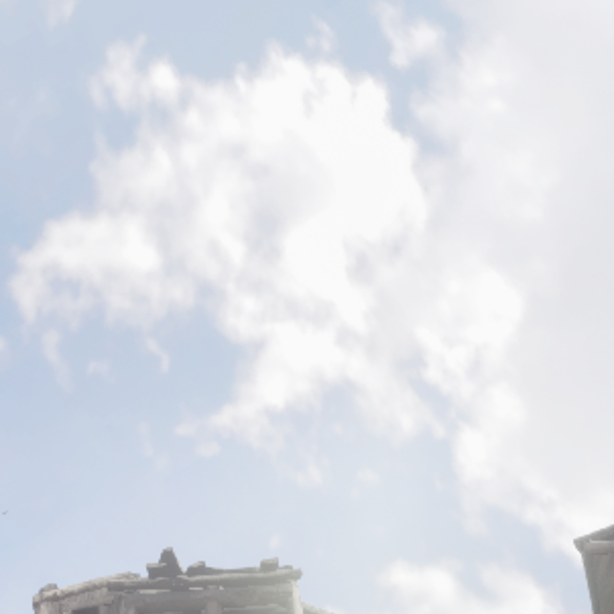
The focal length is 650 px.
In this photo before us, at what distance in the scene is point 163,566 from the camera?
669 inches

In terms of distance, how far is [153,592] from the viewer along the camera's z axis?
18.1m

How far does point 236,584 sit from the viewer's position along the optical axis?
18.6m

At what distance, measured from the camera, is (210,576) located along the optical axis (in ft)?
58.0

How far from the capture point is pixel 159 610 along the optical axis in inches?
671

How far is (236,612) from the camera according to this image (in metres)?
19.1

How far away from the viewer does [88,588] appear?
57.3ft

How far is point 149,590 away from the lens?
18.1 meters

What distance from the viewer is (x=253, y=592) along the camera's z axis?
57.6 feet
